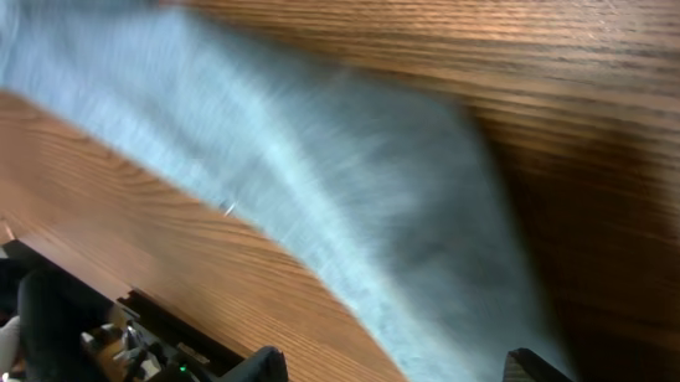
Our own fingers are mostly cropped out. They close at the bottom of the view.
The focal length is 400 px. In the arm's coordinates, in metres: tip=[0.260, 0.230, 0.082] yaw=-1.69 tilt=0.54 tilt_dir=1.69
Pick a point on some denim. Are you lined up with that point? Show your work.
Denim: at (340, 159)
Going straight down, the gripper lands at: (508, 206)
Gap right in the picture ≈ -0.078 m
Gap up in the picture ≈ 0.006 m
Picture right, in the arm's axes = (cos(yaw), sin(yaw)) = (cos(-1.69), sin(-1.69)) = (-0.119, -0.993)
Picture up, in the arm's axes = (-sin(yaw), cos(yaw)) = (0.993, -0.119)
Move = gap right × picture right + gap up × picture up = -0.078 × (-0.119, -0.993) + 0.006 × (0.993, -0.119) = (0.015, 0.077) m
Goal = tip + move = (0.260, 0.230) + (0.015, 0.077) = (0.275, 0.307) m
Length of the move = √(0.015² + 0.077²) = 0.078 m
Lined up (within 0.02 m)? 0.078 ≥ 0.02, so no
